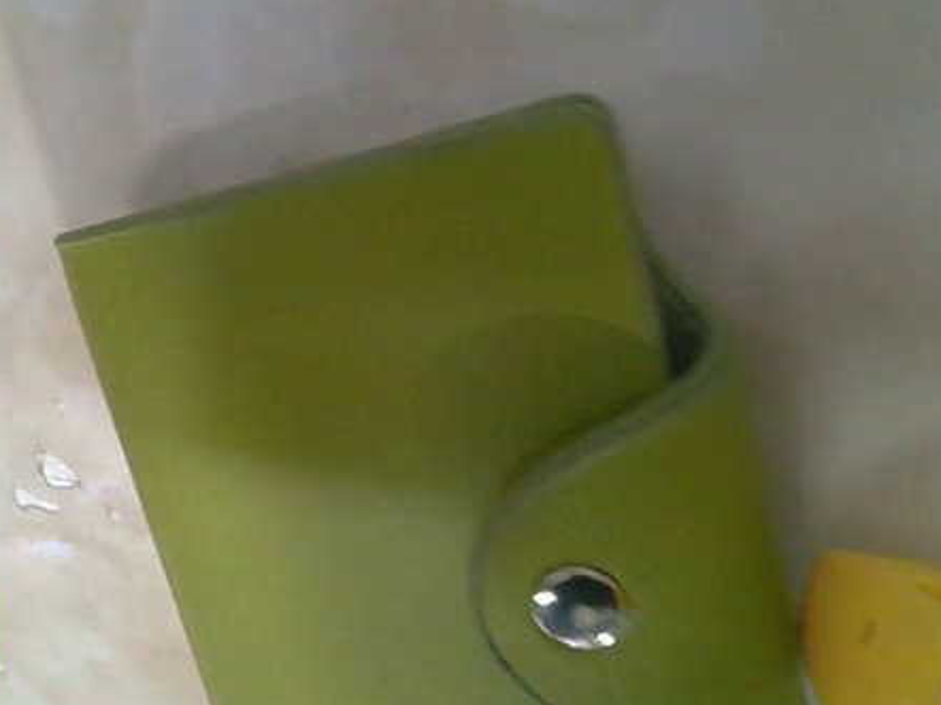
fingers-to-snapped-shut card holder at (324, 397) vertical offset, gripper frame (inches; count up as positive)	+0.7
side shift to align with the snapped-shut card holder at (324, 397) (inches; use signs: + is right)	-0.3
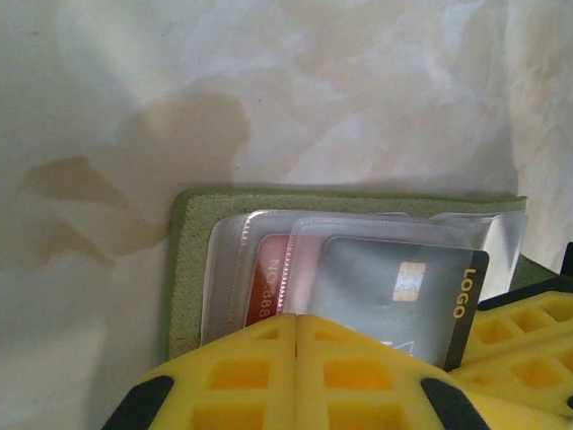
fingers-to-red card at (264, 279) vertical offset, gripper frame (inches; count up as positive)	+0.7
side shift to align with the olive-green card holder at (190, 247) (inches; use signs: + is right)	-0.8
